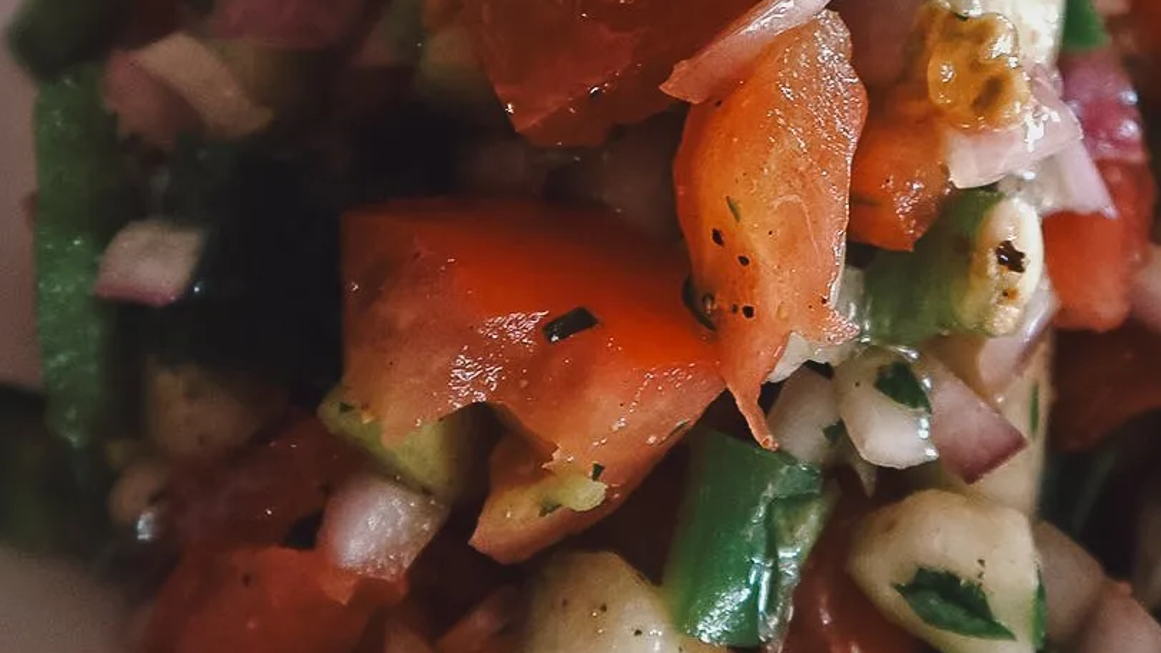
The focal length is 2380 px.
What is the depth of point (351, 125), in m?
0.203
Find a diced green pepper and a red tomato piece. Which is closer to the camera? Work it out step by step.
Diced green pepper: pixel (73, 261), depth ≈ 19.5 cm
Red tomato piece: pixel (773, 199), depth ≈ 17.4 cm
Comparison: 17.4 < 19.5
Closer to the camera: red tomato piece
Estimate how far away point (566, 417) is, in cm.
17.4
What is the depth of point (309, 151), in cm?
20.1
